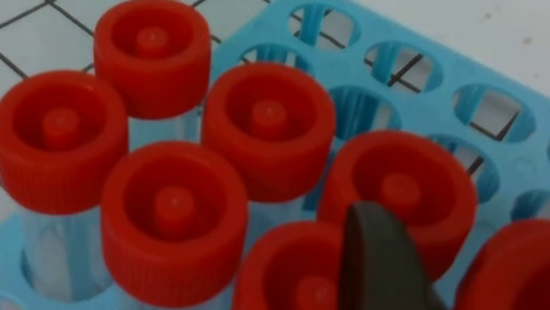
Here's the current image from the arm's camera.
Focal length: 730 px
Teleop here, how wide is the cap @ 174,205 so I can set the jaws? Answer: I'd estimate 1.0 inches.
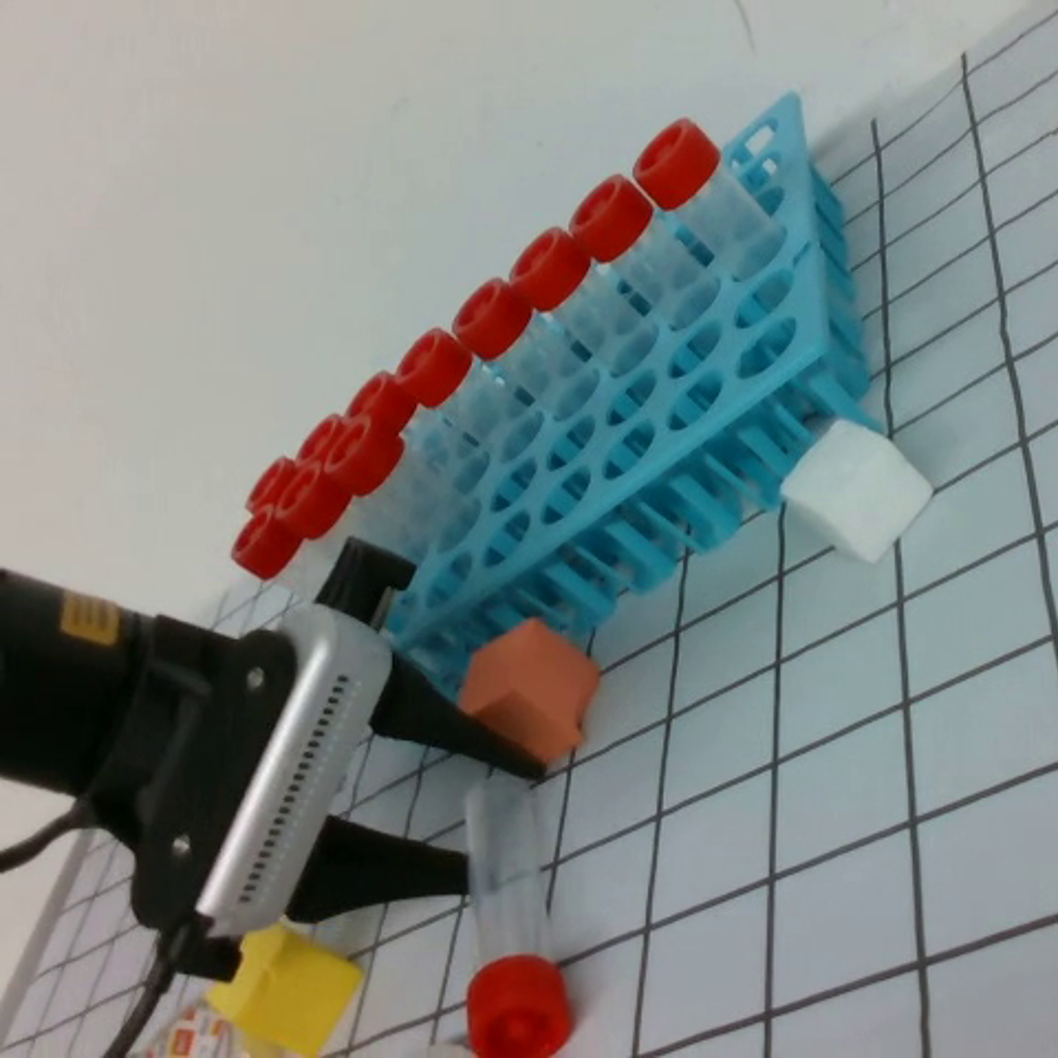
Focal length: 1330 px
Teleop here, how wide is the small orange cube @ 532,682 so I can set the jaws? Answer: I'd estimate 1.8 inches.
